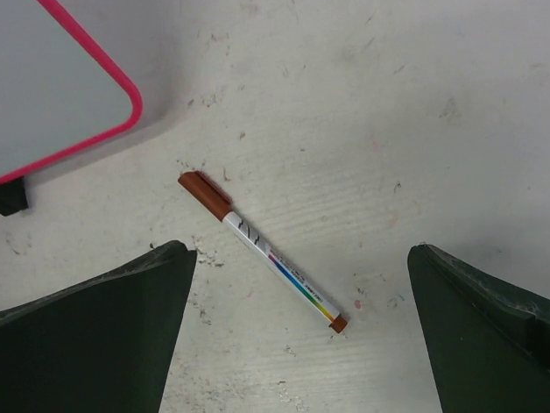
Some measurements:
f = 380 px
Relative to my fingertips, how far to the side is the marker at pixel [194, 181]? left by 0.071m
Left of the end effector or right of it, where's the whiteboard at pixel [38, 96]? left
Robot self-check: advance 0.07m in gripper direction; still short of the whiteboard at pixel [38, 96]? yes
Estimate how much forward motion is left before the fingertips come level with the marker at pixel [194, 181]. 0.090m
